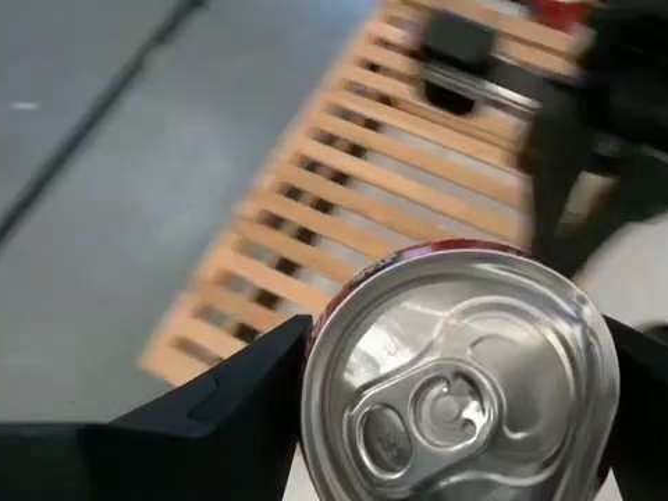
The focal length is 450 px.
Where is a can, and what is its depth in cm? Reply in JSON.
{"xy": [459, 404], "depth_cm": 8.4}
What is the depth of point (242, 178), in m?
1.498
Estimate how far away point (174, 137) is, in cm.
156.5
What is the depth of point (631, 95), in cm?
16.4
